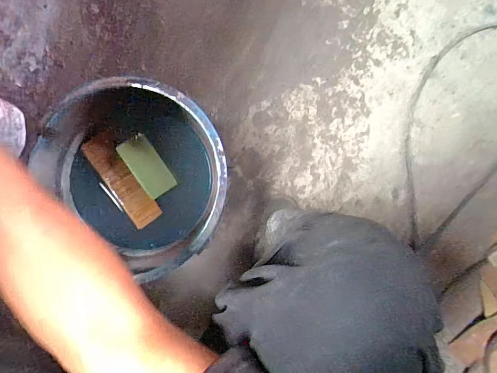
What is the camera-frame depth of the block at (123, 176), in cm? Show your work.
Edges: (91, 137), (150, 223)
True span across the view ≈ 16.4 cm
Apparent span = √((150 − 91)² + (223 − 137)²) = 104 px
Focal length ≈ 330 px
Depth = focal length × true span ÷ apparent span = 330 × 16.4 ÷ 104 = 52.0 cm
